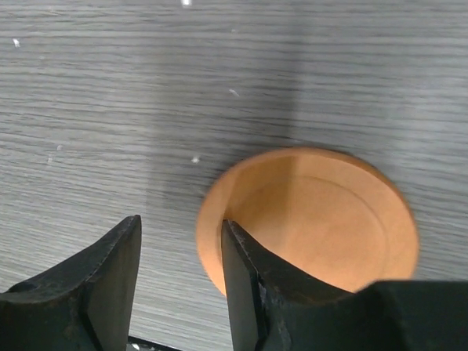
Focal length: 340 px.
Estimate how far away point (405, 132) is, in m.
0.12
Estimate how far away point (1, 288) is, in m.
0.24
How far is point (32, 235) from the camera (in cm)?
20.4
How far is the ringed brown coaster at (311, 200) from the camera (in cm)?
13.4
